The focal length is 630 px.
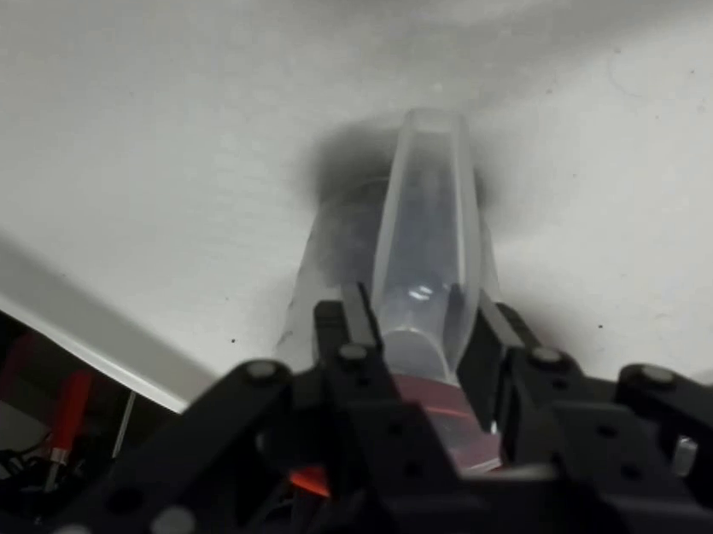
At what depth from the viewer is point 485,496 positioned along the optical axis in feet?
0.305

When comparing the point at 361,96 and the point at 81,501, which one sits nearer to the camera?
the point at 81,501

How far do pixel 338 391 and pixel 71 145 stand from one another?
0.591ft

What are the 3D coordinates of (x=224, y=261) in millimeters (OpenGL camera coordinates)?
(-64, 3, -296)

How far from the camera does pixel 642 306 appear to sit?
0.989 feet

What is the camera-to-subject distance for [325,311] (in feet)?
0.505

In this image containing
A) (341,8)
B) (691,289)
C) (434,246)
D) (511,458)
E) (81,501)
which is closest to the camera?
(81,501)

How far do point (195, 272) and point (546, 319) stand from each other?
173mm

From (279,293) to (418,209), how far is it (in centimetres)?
15.4

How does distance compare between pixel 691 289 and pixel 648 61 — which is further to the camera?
pixel 691 289

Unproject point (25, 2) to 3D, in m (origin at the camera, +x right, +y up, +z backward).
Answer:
(-0.105, 0.084, -0.189)

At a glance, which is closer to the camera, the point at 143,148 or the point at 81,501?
the point at 81,501

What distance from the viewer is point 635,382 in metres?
0.126

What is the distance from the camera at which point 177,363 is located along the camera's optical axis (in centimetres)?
37.4

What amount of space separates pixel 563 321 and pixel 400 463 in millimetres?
243

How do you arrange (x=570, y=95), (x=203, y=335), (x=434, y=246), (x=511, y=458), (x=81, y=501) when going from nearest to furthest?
(x=81, y=501) < (x=511, y=458) < (x=434, y=246) < (x=570, y=95) < (x=203, y=335)

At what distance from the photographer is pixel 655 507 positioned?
0.278ft

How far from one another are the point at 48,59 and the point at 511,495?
0.200 meters

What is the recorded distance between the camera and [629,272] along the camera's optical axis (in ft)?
0.927

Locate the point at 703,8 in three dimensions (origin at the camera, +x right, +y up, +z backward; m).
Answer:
(0.098, 0.074, -0.189)

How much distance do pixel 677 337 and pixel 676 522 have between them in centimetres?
26.5

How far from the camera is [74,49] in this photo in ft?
0.665

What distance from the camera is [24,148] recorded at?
0.786 feet
